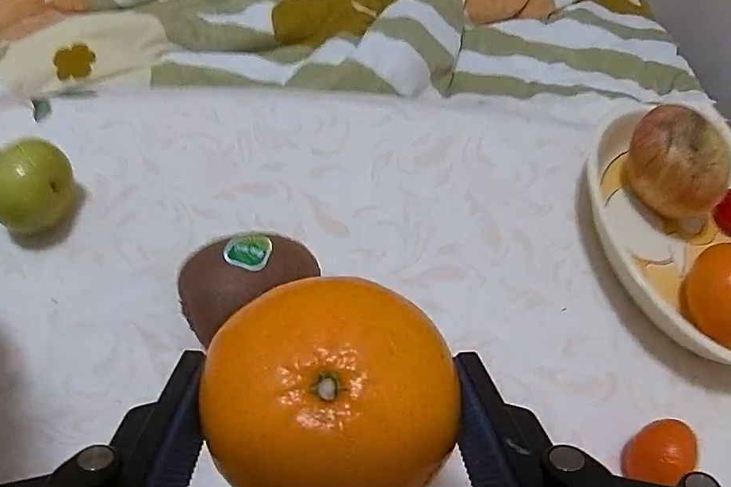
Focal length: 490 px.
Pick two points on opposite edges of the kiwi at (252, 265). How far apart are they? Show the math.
True size ≈ 5.8 cm
Edges: (182, 310), (294, 240)
Apparent size = √((294 - 182)² + (310 - 240)²) = 132 px
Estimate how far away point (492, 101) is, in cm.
59.4
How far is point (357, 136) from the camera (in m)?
0.299
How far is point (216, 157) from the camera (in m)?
0.287
